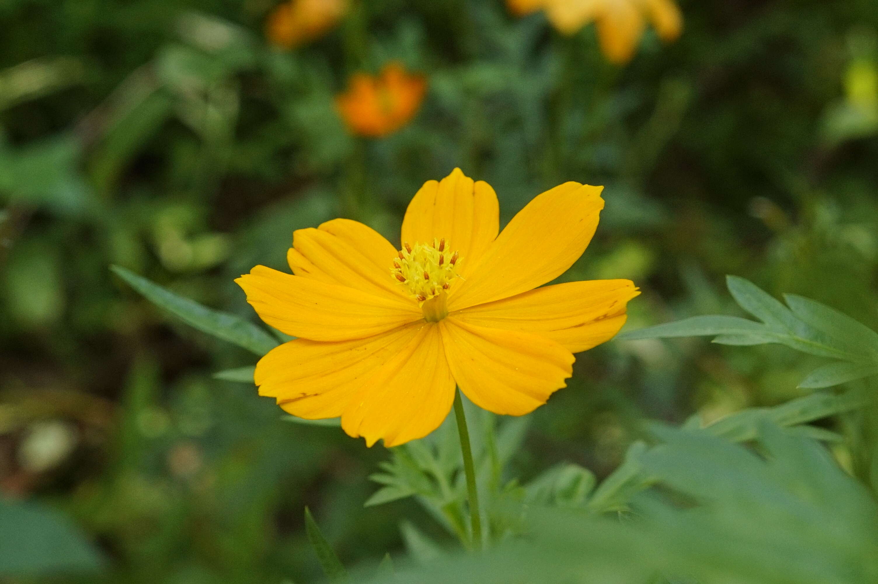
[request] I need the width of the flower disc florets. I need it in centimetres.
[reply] 0.9 cm.
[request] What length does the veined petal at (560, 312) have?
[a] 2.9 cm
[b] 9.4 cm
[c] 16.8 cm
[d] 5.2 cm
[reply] a
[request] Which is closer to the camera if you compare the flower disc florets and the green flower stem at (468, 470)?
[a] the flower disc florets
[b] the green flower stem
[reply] b
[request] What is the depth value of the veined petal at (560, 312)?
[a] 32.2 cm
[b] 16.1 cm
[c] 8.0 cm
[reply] b
